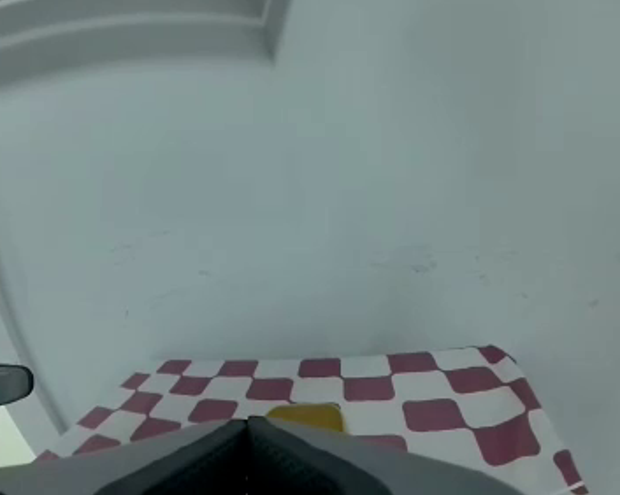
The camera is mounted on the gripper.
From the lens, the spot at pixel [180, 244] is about 0.658 m away.
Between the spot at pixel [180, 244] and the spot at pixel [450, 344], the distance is 0.712 m.
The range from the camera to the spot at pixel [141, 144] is 0.597 m.
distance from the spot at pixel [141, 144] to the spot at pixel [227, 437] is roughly 0.746 m
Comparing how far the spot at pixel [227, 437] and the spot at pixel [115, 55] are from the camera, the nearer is the spot at pixel [227, 437].
